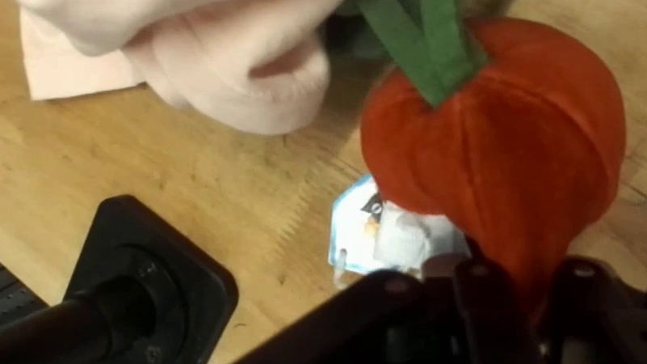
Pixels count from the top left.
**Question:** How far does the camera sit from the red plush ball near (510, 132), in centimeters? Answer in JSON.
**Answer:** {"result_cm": 13.2}

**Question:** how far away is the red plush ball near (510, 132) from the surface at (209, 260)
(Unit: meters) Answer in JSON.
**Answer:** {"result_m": 0.159}

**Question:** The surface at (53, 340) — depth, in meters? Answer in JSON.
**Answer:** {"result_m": 0.227}

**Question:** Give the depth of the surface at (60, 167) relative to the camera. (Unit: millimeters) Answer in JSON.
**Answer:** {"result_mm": 292}

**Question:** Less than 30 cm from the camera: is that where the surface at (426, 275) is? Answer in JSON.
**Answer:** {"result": true}

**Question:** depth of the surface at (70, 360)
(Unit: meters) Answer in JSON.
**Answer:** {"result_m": 0.231}

